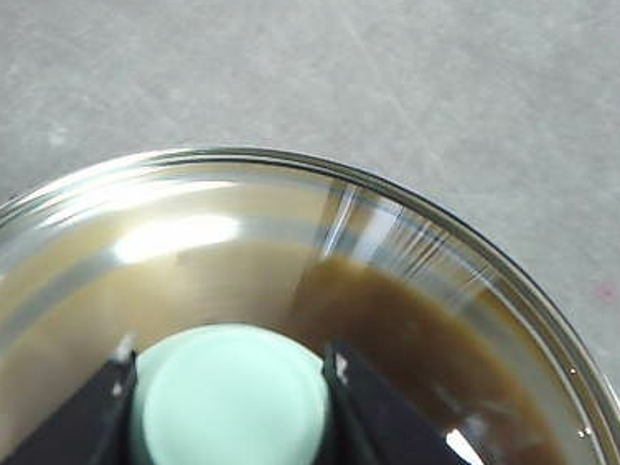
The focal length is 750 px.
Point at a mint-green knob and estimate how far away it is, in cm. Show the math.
Pixel: (231, 399)
Edges: (131, 438), (325, 438)
Size in the image = 325 − 131 = 194 px
Real size ≈ 2.7 cm
Depth = focal length × real size ÷ size in the image = 750 × 2.7 ÷ 194 = 10.4 cm
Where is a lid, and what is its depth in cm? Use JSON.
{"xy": [147, 246], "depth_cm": 16.9}
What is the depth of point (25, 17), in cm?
41.0
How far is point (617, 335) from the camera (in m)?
0.327
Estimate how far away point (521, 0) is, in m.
0.442
